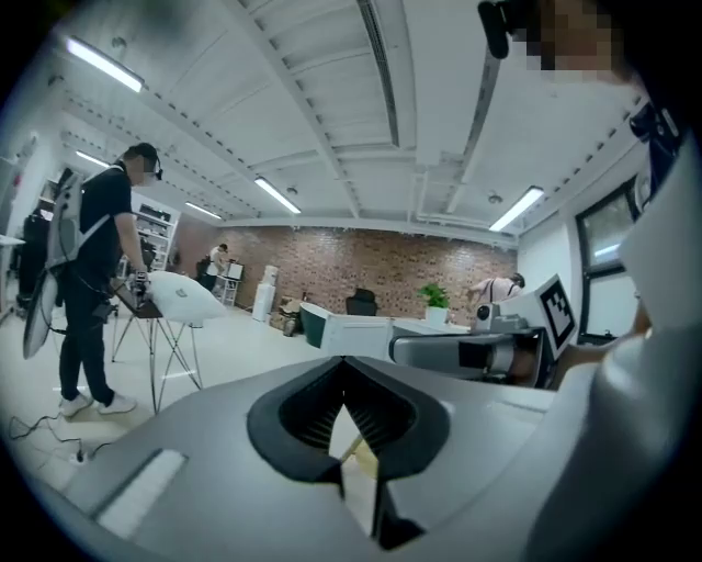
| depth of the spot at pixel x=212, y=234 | 4.38 meters. |
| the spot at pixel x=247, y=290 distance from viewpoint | 4.12 meters. |
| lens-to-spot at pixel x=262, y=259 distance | 4.12 meters. |
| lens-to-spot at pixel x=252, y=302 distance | 4.00 meters. |
